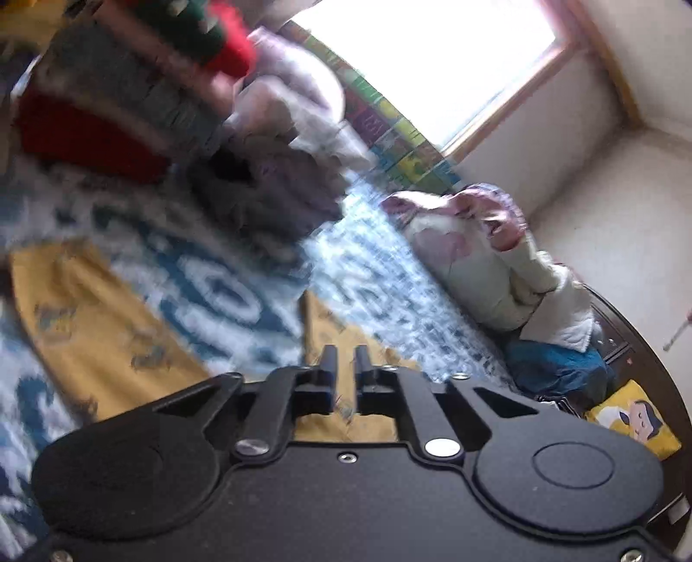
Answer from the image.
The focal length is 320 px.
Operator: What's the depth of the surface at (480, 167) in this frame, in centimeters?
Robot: Somewhere near 176.9 cm.
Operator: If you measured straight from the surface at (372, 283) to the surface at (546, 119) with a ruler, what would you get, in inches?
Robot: 74.8 in or so.
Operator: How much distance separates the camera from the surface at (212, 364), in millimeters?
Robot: About 224 mm.
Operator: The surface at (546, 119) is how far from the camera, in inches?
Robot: Maybe 63.2 in.
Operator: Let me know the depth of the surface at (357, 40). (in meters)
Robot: About 1.405 m from the camera.
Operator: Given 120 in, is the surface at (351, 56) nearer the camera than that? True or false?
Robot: True
